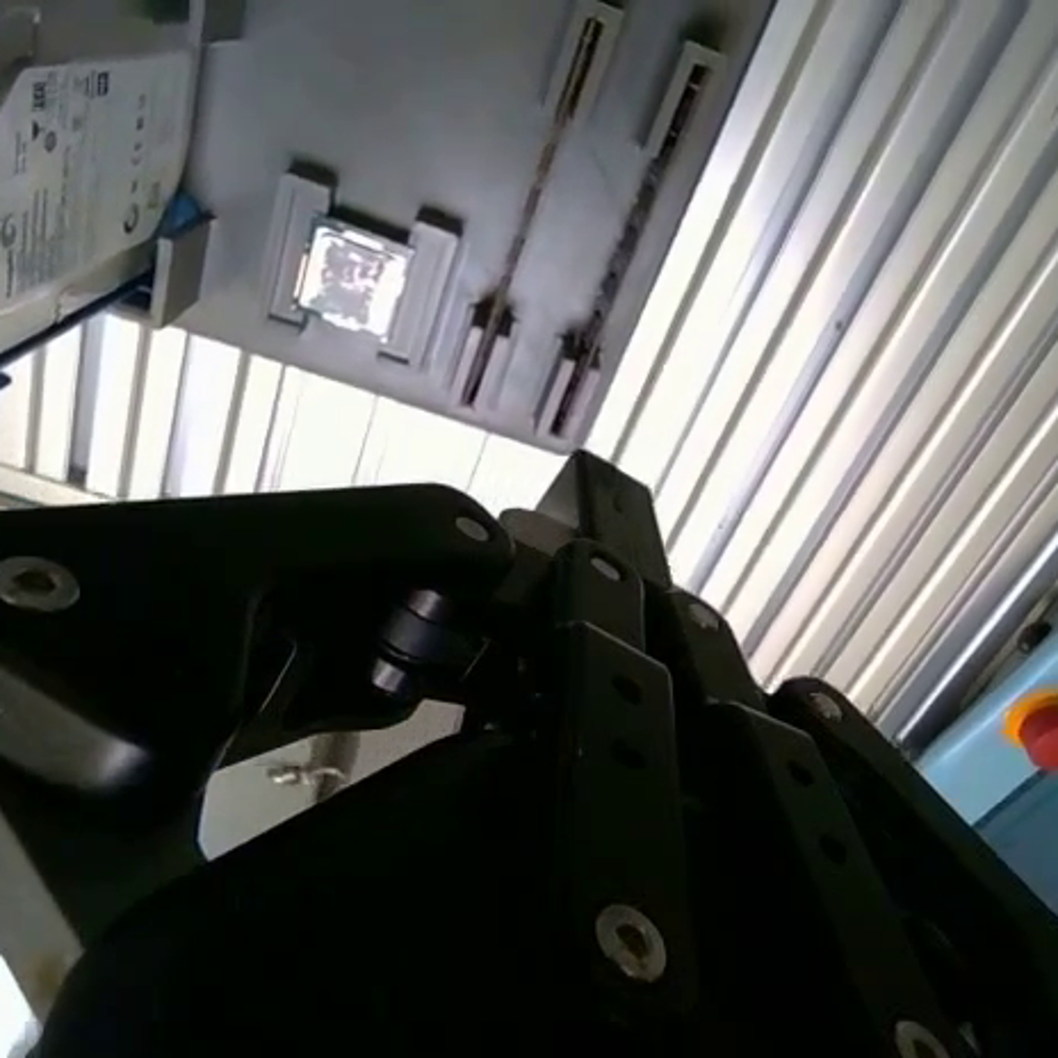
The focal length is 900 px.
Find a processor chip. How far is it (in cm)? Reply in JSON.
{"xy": [354, 272], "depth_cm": 32.7}
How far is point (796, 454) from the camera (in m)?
0.383
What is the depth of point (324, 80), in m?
0.304
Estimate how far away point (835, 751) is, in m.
0.109
